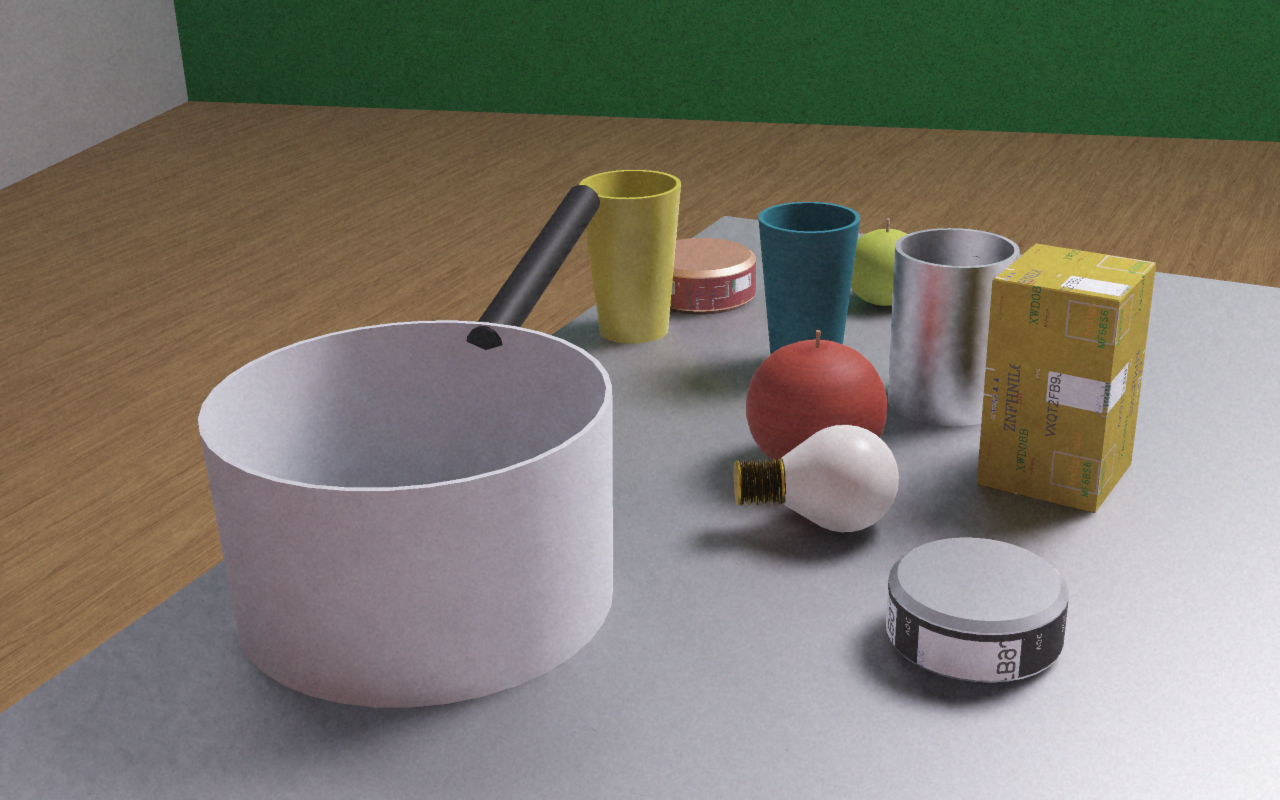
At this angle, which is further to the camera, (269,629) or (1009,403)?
(1009,403)

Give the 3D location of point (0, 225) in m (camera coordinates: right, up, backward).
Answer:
(-1.533, 0.418, -3.655)

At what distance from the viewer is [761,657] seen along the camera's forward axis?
73.7cm

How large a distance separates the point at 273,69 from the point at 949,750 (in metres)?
4.365

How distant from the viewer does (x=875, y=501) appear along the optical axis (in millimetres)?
817

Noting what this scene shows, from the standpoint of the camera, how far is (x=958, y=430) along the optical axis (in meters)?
0.960

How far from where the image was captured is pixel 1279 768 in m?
0.652

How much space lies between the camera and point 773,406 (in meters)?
0.875

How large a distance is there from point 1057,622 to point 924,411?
10.85 inches

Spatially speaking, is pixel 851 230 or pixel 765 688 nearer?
pixel 765 688

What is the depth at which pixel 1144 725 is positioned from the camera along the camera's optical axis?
682mm

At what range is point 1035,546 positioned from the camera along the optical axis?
827mm

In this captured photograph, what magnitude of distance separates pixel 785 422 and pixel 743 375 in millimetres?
178

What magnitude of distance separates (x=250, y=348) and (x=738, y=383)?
2.045 m

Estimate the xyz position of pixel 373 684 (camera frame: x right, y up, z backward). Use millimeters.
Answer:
(-123, -131, -702)

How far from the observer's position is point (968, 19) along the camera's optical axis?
413.4 cm

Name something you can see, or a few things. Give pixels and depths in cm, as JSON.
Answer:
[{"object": "box", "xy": [1064, 374], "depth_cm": 83.8}]

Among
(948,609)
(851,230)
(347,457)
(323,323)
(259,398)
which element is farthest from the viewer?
(323,323)
